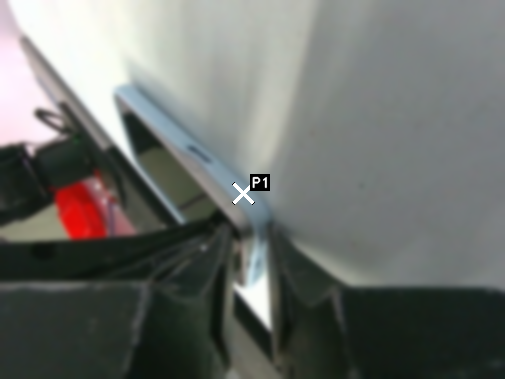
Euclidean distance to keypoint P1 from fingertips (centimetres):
1.3
